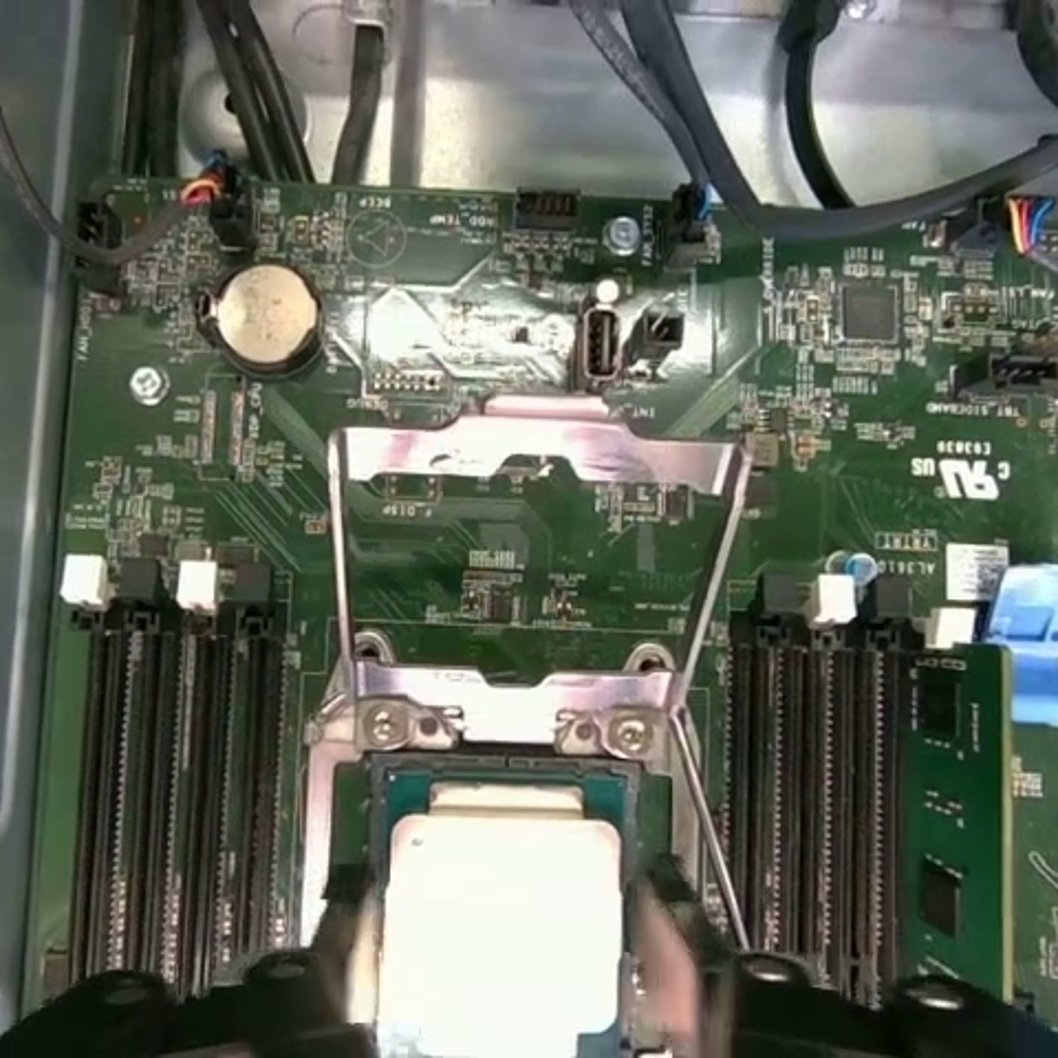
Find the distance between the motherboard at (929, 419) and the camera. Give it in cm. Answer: 17.8 centimeters
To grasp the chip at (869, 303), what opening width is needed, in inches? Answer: 0.5 inches
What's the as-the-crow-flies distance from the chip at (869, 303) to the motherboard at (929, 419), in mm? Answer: 27 millimeters
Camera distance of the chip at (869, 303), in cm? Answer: 17.9 centimeters
